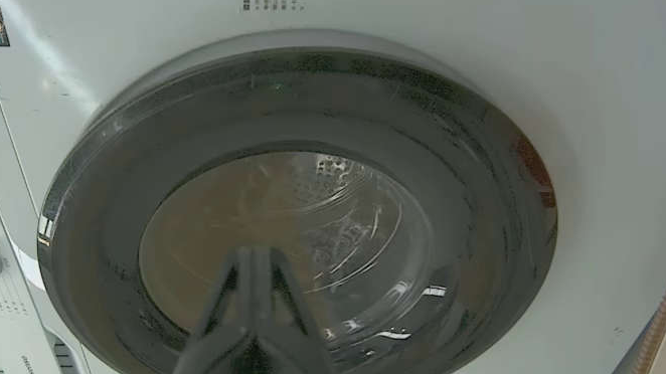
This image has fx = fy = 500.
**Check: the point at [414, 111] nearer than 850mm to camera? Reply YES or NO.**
YES

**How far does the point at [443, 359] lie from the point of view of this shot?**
Along the camera's viewing axis, the point at [443, 359] is 598mm out.

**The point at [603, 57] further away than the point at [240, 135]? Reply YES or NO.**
YES

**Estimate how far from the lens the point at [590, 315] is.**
By my estimate, the point at [590, 315] is 643mm from the camera.

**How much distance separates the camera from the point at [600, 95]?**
From the viewpoint of this photo, the point at [600, 95] is 468mm away.

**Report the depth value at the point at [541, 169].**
In this image, the depth of the point at [541, 169] is roughly 437mm.

